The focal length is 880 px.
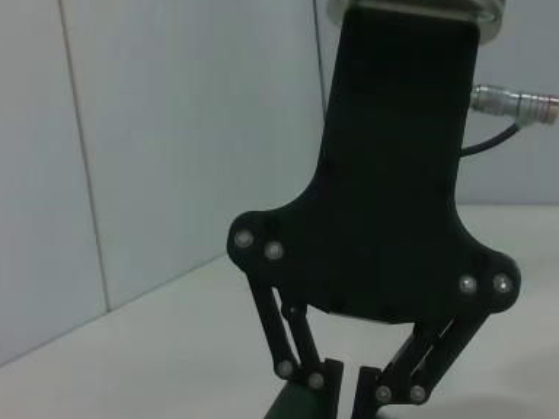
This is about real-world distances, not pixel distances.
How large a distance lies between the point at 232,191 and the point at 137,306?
17.8 centimetres

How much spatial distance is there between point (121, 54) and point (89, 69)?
0.039 m

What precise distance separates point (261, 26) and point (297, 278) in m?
0.620

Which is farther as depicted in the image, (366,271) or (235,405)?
(235,405)

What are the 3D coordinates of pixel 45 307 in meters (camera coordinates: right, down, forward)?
(-0.164, 0.069, 0.619)

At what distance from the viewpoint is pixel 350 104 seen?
27.1 centimetres

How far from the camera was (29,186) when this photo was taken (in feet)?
1.978

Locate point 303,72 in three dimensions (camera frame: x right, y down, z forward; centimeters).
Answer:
(2.5, -14.5, 94.0)

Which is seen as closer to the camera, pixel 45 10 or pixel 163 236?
pixel 45 10

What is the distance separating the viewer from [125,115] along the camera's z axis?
0.689 m

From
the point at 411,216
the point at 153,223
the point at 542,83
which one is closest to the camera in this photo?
the point at 411,216

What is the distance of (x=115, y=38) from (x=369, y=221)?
45.3cm

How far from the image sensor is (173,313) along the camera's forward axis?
669mm

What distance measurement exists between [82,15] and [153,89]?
0.096 meters

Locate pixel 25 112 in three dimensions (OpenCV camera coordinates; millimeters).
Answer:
(-172, -66, 597)

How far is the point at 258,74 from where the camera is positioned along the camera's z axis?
0.860m

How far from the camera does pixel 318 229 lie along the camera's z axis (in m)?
0.273

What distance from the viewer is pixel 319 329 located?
0.607 meters

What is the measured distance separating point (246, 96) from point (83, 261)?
0.266m

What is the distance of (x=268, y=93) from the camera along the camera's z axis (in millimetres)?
878

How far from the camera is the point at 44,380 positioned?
560mm

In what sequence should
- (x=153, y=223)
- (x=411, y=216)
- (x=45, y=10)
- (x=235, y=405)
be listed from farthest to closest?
(x=153, y=223), (x=45, y=10), (x=235, y=405), (x=411, y=216)

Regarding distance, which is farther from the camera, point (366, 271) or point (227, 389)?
point (227, 389)
